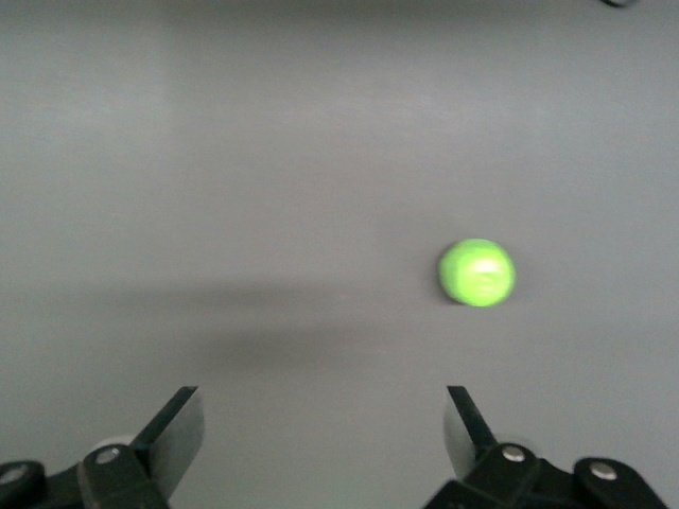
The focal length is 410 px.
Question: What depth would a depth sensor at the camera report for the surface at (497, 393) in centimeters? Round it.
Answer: It's roughly 53 centimetres from the lens.

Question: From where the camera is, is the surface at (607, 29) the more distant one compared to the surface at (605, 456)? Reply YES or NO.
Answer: NO

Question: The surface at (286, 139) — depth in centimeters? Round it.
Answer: About 47 centimetres.

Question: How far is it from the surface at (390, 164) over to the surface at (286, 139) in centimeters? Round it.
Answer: About 12 centimetres.

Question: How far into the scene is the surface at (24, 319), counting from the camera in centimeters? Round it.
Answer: It's about 51 centimetres away.

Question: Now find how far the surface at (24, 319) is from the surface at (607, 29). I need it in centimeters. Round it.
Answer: I'd say 76 centimetres.

